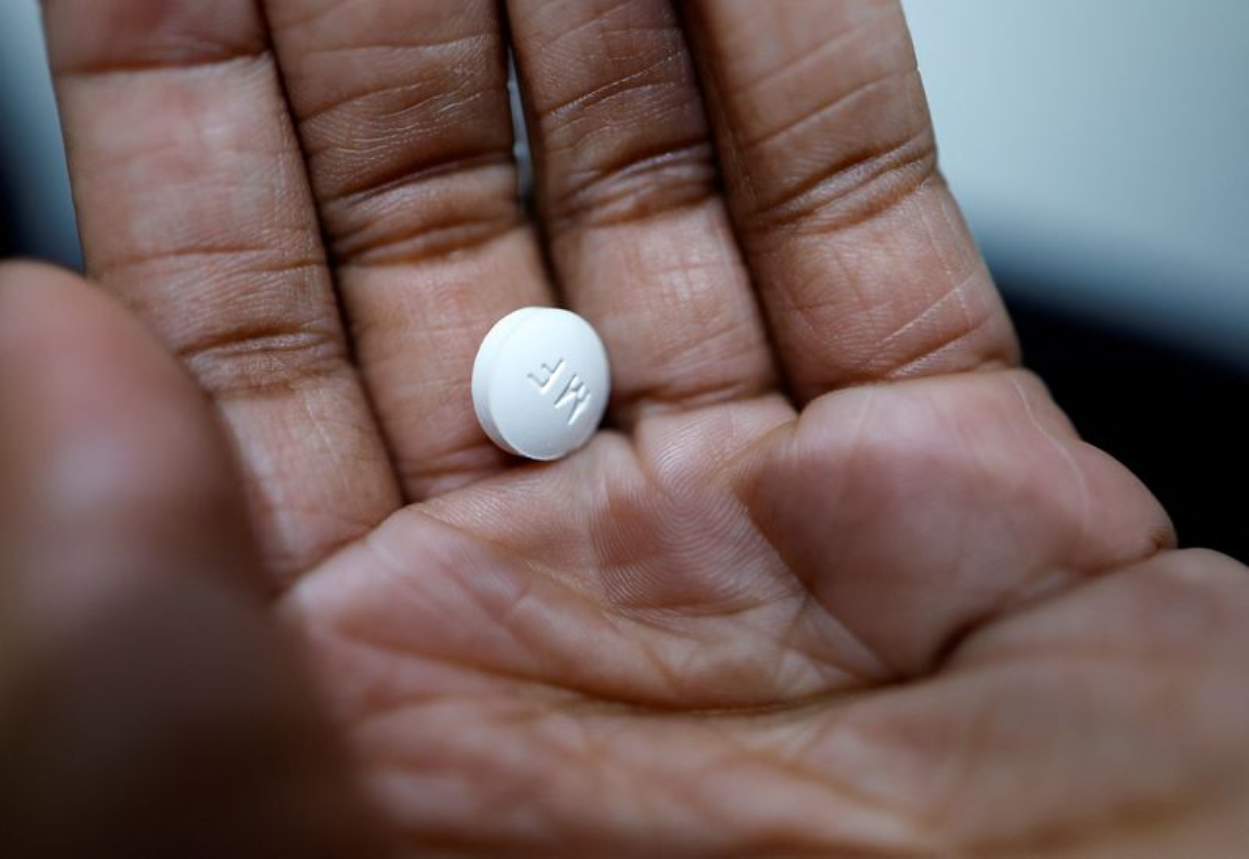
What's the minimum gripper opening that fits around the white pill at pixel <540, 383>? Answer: 1 centimeter
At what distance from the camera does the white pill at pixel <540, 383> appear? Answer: 12 centimeters
